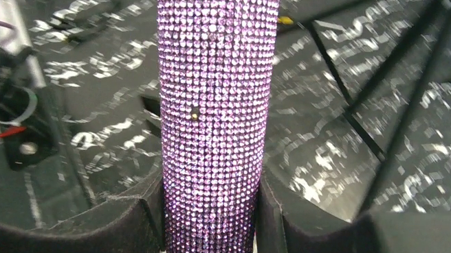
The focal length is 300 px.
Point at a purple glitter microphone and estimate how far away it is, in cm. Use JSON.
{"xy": [218, 1], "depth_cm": 8.5}
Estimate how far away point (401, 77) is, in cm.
50.2
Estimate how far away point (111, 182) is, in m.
0.426
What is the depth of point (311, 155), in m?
0.446
